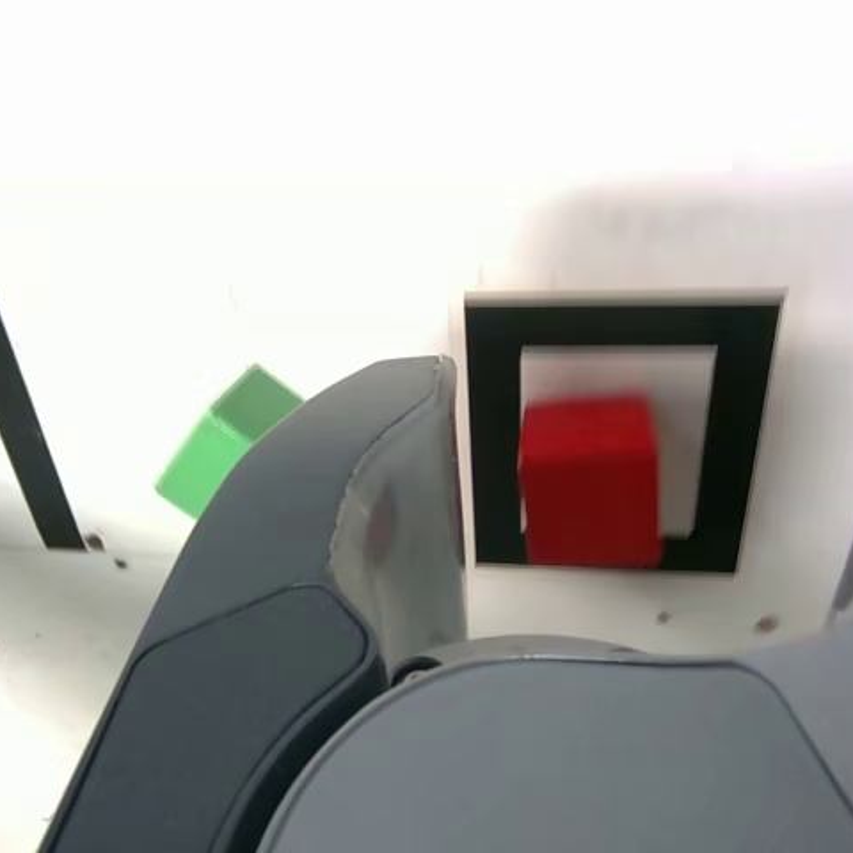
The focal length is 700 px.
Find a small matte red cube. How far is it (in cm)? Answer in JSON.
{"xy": [587, 452], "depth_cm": 20.2}
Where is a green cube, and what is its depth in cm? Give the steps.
Pixel: (256, 400)
Endpoints: (169, 500), (278, 380)
Size in the image = sqrt((278 - 169)**2 + (500 - 380)**2) = 162 px
True size ~ 5.4 cm
Distance from the camera = focal length * true size / size in the image = 700 * 5.4 / 162 = 23.3 cm
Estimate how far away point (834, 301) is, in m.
0.207
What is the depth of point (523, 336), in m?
0.226
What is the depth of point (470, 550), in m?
0.267
